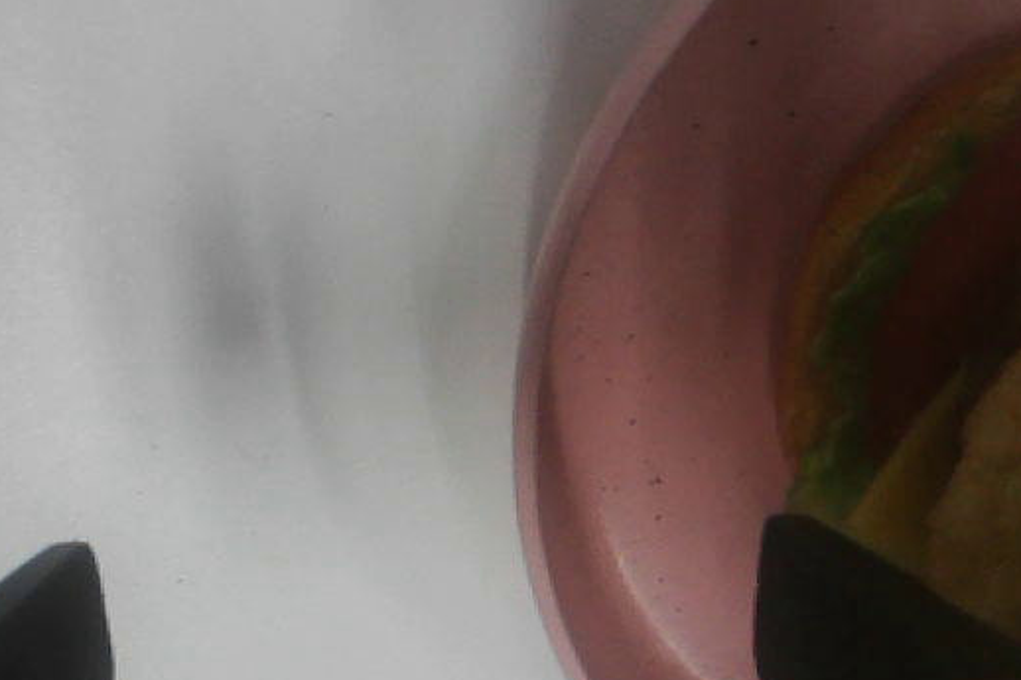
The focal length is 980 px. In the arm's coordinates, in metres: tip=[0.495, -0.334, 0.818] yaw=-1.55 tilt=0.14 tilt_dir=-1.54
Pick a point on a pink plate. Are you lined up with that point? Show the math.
Pink plate: pixel (830, 8)
Going straight down, the gripper lands at: (363, 397)
Offset right in the picture ≈ 0.072 m
Offset up in the picture ≈ 0.067 m
Picture right, in the arm's axes = (cos(yaw), sin(yaw)) = (cos(-1.55), sin(-1.55)) = (0.021, -1.000)
Picture up, in the arm's axes = (-sin(yaw), cos(yaw)) = (1.000, 0.021)
Move = offset right · picture right + offset up · picture up = 0.072 · (0.021, -1.000) + 0.067 · (1.000, 0.021) = (0.069, -0.071) m
Target = tip + move = (0.495, -0.334) + (0.069, -0.071) = (0.564, -0.405) m
Length of the move = √(0.069² + (-0.071)²) = 0.099 m
Lined up (within 0.02 m)? 0.099 ≥ 0.02, so no
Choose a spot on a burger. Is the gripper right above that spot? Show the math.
Burger: pixel (913, 377)
Going straight down, the gripper lands at: (363, 397)
Offset right in the picture ≈ 0.080 m
Offset up in the picture ≈ 0.014 m
Picture right, in the arm's axes = (cos(yaw), sin(yaw)) = (cos(-1.55), sin(-1.55)) = (0.021, -1.000)
Picture up, in the arm's axes = (-sin(yaw), cos(yaw)) = (1.000, 0.021)
Move = offset right · picture right + offset up · picture up = 0.080 · (0.021, -1.000) + 0.014 · (1.000, 0.021) = (0.016, -0.080) m
Target = tip + move = (0.495, -0.334) + (0.016, -0.080) = (0.511, -0.414) m
Length of the move = √(0.016² + (-0.080)²) = 0.082 m
Lined up (within 0.02 m)? 0.082 ≥ 0.02, so no
